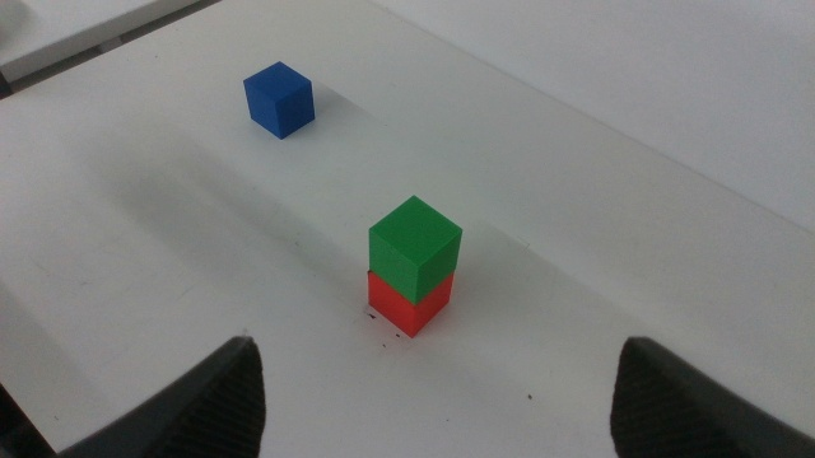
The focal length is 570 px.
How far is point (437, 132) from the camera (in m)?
0.66
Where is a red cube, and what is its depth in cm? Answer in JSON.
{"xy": [410, 307], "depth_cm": 44.9}
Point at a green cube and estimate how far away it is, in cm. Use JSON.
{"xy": [414, 246], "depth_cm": 40.8}
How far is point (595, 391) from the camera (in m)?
0.47
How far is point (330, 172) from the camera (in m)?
0.61
